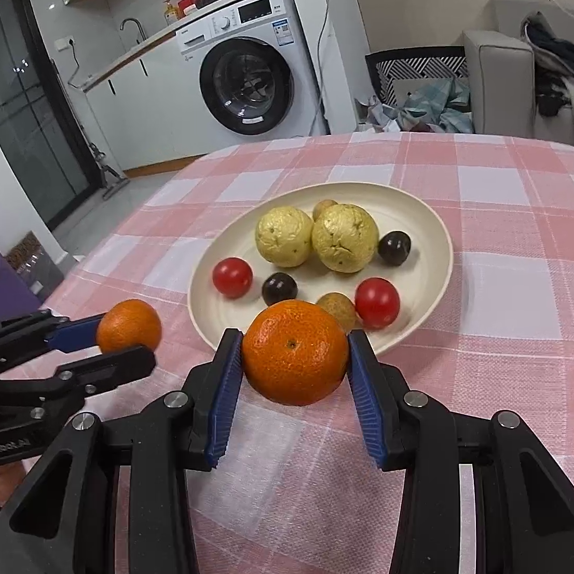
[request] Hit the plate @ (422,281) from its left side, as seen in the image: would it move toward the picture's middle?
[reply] no
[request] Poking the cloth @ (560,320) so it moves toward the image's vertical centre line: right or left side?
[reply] right
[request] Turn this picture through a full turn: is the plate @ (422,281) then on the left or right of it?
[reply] right
